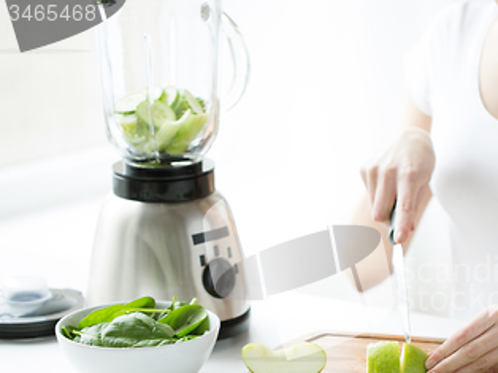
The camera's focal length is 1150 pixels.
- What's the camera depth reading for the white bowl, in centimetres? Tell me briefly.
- About 108.2 cm from the camera.
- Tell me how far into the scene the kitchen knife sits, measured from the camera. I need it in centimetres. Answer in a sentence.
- The kitchen knife sits about 123.7 cm away.
